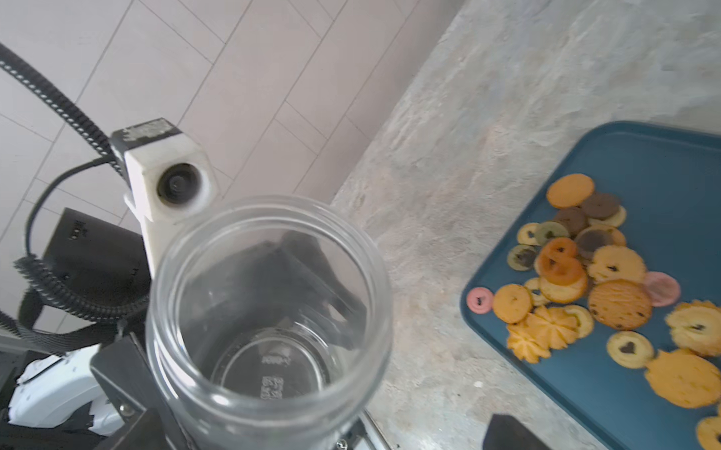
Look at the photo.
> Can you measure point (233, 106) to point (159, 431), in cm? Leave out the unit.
59.0
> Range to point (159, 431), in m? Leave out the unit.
0.088
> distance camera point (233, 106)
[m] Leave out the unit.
0.591
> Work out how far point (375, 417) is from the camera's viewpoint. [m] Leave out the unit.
0.453
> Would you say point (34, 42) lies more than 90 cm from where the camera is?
Nope
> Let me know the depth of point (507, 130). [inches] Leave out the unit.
20.3
